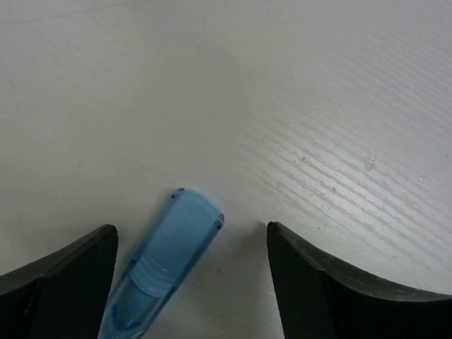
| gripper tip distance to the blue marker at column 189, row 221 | 1 centimeter |
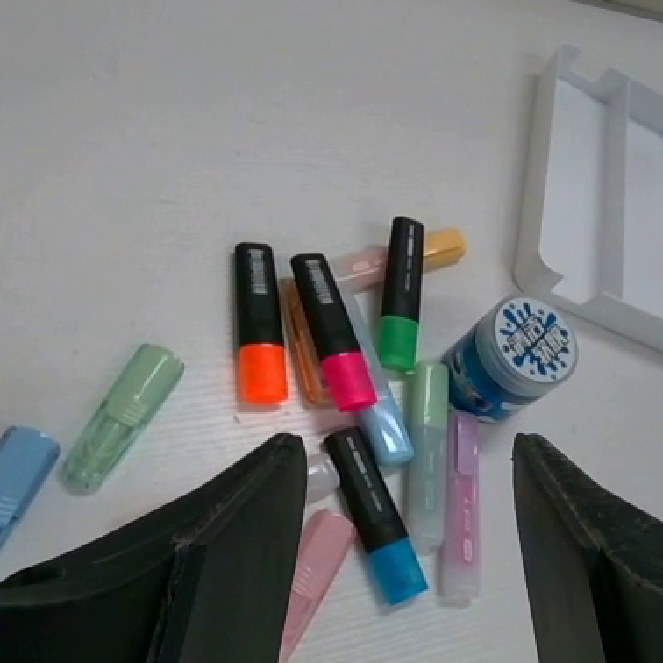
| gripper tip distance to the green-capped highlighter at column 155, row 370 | 26 centimeters |
